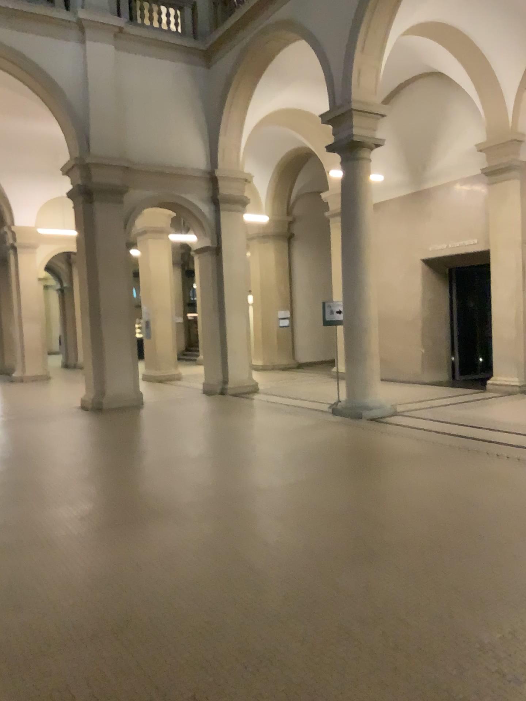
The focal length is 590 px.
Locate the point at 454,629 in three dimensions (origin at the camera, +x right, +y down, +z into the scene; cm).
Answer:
(95, 141, 288)

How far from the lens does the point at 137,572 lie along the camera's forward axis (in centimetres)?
367

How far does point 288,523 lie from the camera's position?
4395mm

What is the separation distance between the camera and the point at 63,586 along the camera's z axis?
11.6ft

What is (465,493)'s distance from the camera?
485 cm

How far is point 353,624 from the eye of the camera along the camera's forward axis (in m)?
2.97

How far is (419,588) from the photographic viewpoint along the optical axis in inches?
131

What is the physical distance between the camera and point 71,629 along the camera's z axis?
9.92 ft

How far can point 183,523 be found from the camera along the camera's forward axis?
449cm

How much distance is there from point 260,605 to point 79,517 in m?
2.09

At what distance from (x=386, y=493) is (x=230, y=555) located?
5.47ft

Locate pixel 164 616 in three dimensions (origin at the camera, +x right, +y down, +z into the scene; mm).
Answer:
(-518, 1454, 3119)

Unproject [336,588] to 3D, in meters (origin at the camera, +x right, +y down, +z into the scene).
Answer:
(0.43, 1.41, 3.35)

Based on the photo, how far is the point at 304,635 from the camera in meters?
2.89
